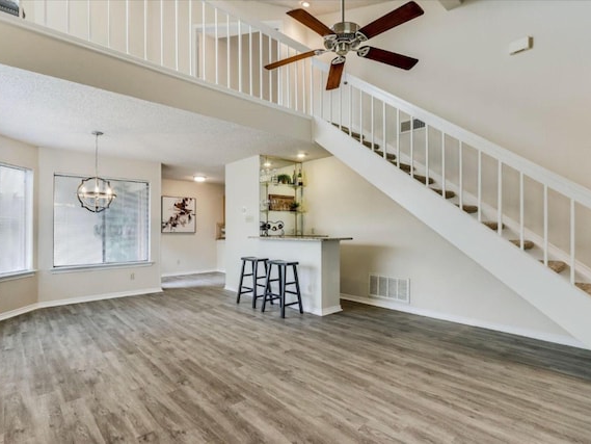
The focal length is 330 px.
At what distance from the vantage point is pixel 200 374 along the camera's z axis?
2759 millimetres

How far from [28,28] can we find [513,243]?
4.40m

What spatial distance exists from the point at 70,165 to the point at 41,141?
66 cm

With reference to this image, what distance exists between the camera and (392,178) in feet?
12.3

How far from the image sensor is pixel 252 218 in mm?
5891

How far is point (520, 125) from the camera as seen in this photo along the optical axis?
151 inches

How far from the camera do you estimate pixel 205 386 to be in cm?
256

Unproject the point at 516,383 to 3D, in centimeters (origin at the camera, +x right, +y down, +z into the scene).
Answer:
(178, 130, 270)

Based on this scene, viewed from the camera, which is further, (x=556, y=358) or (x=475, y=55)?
(x=475, y=55)

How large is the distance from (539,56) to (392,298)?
3.53m

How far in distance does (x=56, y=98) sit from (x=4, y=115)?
1.09 metres

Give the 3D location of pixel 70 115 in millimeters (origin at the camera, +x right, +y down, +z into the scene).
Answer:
(-2518, -1183, 3565)

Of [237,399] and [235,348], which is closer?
[237,399]

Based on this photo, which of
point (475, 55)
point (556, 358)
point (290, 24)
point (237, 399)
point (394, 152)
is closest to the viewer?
point (237, 399)

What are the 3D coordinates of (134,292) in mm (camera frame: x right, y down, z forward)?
(-2978, 1305, 5941)

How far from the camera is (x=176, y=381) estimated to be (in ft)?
8.67

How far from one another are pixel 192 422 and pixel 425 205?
284cm

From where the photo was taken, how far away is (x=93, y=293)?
5.50 m

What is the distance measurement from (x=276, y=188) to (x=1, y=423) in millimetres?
4707

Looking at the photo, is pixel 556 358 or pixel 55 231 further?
pixel 55 231

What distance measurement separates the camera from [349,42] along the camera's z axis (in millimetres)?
2885

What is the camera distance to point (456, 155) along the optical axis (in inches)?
170

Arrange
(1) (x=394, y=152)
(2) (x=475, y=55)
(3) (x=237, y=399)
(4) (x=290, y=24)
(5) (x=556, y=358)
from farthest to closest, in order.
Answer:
(4) (x=290, y=24), (1) (x=394, y=152), (2) (x=475, y=55), (5) (x=556, y=358), (3) (x=237, y=399)
